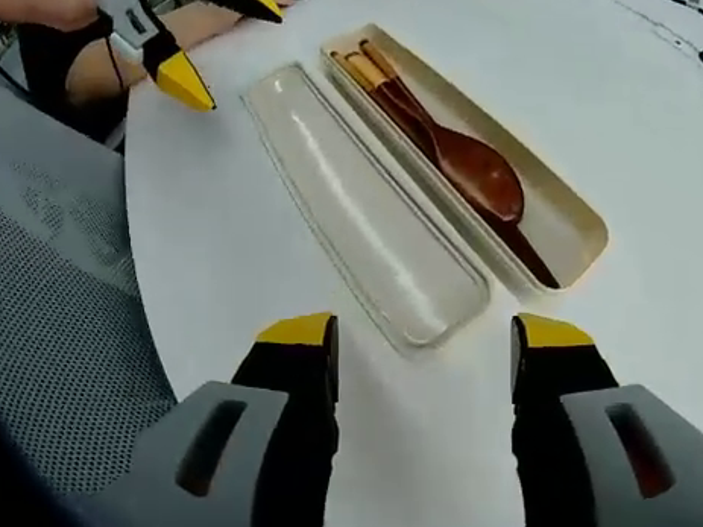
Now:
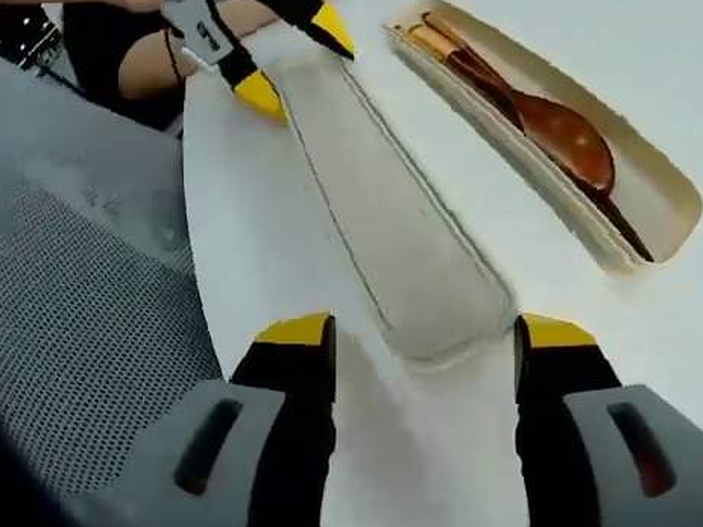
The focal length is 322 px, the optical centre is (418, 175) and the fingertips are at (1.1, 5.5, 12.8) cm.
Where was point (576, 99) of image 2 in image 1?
[493, 135]
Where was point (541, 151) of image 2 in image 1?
[450, 183]
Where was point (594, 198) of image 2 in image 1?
[500, 229]
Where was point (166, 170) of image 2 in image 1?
[108, 183]
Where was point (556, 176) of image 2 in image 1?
[463, 209]
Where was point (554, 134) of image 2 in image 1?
[469, 167]
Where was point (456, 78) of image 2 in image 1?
[380, 109]
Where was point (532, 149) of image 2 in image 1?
[445, 182]
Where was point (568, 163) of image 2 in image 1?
[478, 195]
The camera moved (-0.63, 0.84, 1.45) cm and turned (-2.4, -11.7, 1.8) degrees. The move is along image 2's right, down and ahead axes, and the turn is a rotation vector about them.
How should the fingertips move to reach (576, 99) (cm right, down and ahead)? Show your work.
Match in image 1: (493, 135)
Lens distortion: too large to triangulate
Depth: about 15.6 cm
Right of the camera: about 8.5 cm
Down from the camera: about -4.1 cm
Offset = (right, down, depth) - fingertips = (8.5, -4.1, 15.6) - (1.1, 5.5, 12.8) = (7.4, -9.6, 2.8) cm
Between the fingers? no
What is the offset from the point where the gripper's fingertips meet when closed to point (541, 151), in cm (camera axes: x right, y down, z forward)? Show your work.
Match in image 1: (450, 183)
Lens distortion: too large to triangulate
Depth: about 14.4 cm
Right of the camera: about 5.8 cm
Down from the camera: about -1.2 cm
Offset = (right, down, depth) - fingertips = (5.8, -1.2, 14.4) - (1.1, 5.5, 12.8) = (4.7, -6.7, 1.6) cm
Between the fingers? no
